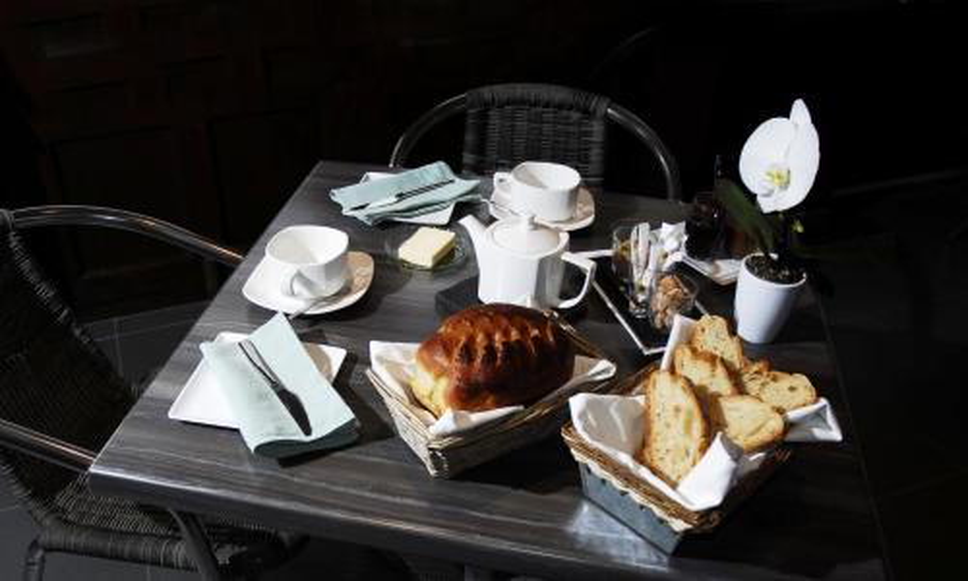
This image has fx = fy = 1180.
The distance separating pixel column 786, row 336 and the wicker bread basket at column 486, row 434 is roughly 43.2 cm.
Measured from the camera, the basket of sliced bread at column 692, row 432 is 108.2 cm away.
In camera coordinates, the braided bread loaf has a depth of 114.4 cm.
The wicker bread basket at column 486, row 434 has a depth from the camera of 111.9 cm.
The distance between the lens and the folded green napkin at column 268, row 405 is 119.2 cm.
